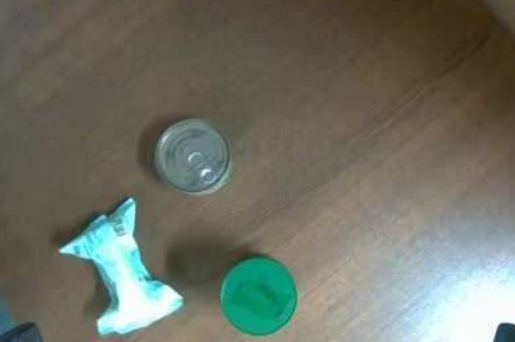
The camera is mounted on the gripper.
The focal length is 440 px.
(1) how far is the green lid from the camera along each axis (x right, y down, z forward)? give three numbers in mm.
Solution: -11, 89, 371
